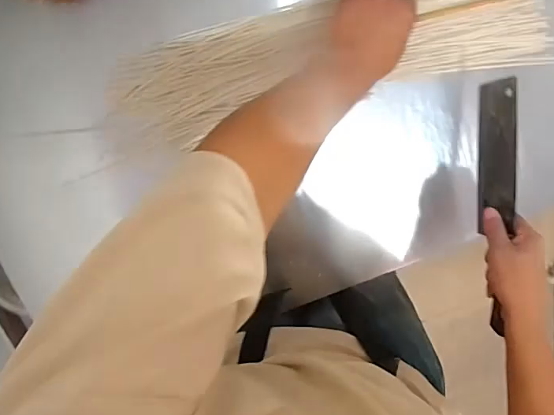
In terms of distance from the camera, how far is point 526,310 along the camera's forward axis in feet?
1.423

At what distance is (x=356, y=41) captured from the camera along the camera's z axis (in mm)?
455

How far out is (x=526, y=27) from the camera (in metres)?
0.559

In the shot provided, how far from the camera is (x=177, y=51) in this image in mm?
565

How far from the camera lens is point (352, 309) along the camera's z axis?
71.1cm

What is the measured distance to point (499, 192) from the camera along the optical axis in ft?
1.703

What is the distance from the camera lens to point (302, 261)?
2.116ft

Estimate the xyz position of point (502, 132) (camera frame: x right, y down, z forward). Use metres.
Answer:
(0.251, -0.091, 0.504)

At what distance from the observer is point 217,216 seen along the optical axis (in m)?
0.292

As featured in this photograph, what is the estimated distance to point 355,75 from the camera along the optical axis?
0.452 m
